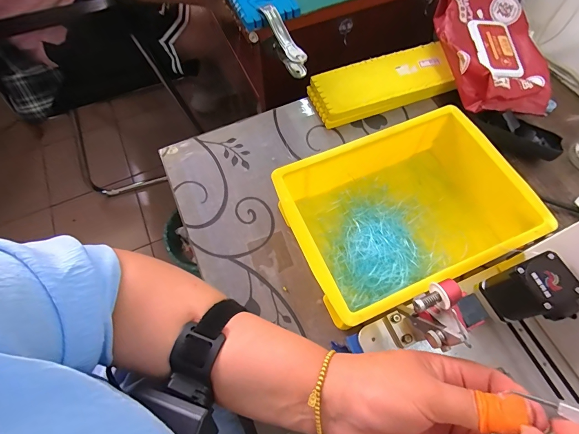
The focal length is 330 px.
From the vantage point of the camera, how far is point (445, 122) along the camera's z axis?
403mm

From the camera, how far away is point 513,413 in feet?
0.633

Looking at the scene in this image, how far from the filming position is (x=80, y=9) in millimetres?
769

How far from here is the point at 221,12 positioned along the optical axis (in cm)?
82.4

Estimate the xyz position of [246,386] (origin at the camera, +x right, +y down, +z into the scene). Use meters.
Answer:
(-0.032, 0.125, 0.241)

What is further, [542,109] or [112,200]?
[112,200]

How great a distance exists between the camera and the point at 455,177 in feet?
1.356

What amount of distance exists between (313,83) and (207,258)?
29.4 cm

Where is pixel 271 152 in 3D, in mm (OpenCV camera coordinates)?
(-25, -91, 459)

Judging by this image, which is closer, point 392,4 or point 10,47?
point 392,4

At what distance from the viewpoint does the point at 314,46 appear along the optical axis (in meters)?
0.537

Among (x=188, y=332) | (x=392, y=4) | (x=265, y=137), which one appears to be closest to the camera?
(x=188, y=332)

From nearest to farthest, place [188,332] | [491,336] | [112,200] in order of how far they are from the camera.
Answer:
1. [188,332]
2. [491,336]
3. [112,200]

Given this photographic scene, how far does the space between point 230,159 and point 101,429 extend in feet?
1.114

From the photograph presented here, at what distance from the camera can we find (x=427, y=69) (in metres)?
0.494

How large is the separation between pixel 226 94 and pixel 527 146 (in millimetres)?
1321

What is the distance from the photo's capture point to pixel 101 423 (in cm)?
18.3

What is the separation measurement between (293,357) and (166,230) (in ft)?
2.544

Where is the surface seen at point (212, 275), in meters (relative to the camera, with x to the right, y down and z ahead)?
(-0.090, 0.068, 0.378)

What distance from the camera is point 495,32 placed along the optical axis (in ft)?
1.520

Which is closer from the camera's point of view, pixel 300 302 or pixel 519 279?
pixel 519 279

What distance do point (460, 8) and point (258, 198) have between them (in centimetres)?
39.7

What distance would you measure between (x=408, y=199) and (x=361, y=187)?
0.059 metres
